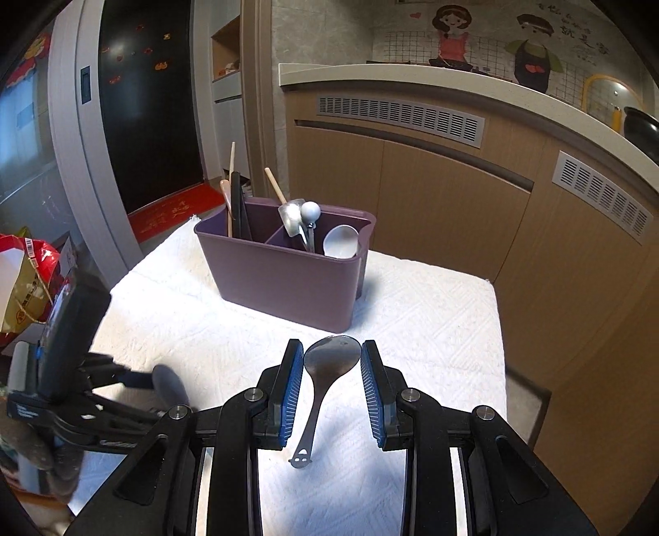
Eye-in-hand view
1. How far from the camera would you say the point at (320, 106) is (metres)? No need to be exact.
Somewhere near 0.76 m.
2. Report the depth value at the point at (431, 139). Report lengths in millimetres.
Somewhere near 557 mm.
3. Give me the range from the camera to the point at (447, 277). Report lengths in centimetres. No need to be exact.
Roughly 35 cm.
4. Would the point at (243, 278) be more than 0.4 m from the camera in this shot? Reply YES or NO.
NO
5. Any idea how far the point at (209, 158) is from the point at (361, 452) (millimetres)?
roughly 2446 mm
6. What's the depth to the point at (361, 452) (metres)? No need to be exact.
The depth is 0.18 m.
